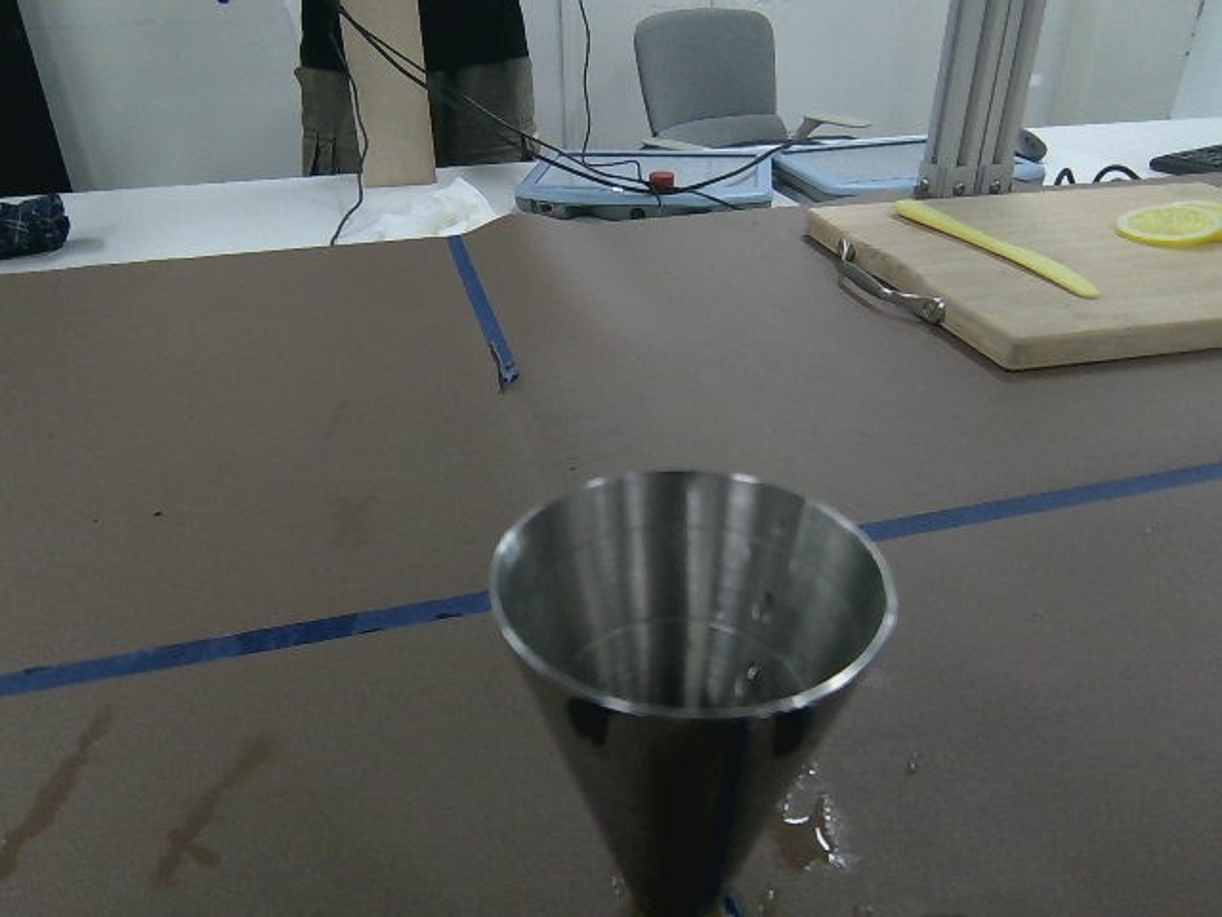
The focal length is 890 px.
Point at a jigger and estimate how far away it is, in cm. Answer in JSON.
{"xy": [690, 616], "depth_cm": 14.0}
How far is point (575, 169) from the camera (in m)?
1.118
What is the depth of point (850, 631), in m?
0.118
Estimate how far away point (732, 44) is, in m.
2.156
